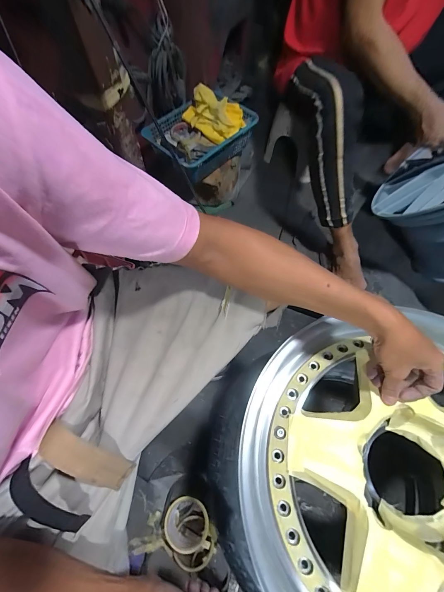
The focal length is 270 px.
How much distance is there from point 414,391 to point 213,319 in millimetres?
297

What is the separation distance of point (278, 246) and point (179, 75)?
0.86m

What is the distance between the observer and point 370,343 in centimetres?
43.1

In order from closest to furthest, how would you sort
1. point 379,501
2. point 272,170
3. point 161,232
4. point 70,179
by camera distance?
1. point 70,179
2. point 161,232
3. point 379,501
4. point 272,170

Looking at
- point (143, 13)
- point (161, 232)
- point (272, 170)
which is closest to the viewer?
point (161, 232)

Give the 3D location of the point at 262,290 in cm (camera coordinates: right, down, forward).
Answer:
(5.0, -0.6, 32.9)

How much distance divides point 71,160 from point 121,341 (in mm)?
267

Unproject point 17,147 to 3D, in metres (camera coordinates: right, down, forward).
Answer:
(-0.123, -0.089, 0.161)

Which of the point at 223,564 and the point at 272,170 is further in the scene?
the point at 272,170

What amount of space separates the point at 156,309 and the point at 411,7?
92.4 centimetres

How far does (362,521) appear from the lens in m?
0.33

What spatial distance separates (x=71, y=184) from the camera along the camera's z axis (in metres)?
0.19

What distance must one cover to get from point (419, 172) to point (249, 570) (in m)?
1.03

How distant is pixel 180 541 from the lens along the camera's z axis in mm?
569

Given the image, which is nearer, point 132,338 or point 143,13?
point 132,338

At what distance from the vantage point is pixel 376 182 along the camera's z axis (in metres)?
1.11

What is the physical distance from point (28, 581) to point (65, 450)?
148mm

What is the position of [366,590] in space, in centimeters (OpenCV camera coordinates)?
(16.1, 32.8, 29.8)

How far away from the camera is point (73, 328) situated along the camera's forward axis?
0.37 metres

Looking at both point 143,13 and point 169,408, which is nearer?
point 169,408

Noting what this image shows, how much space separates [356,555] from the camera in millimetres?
315

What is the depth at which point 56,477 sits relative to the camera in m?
0.35

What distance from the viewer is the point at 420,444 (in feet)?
1.28
